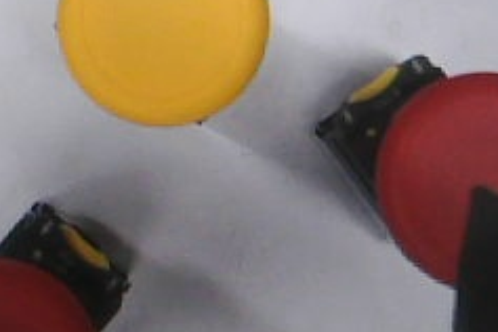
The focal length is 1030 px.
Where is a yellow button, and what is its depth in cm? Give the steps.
Pixel: (162, 9)
Opposite edges: (59, 19), (267, 19)
Apparent size = 267 - 59 = 208 px
Real size ~ 3.8 cm
Depth = focal length * real size / apparent size = 1030 * 3.8 / 208 = 18.8 cm
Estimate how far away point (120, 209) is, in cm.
25.7
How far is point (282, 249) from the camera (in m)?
0.26
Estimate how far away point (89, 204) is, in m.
0.26
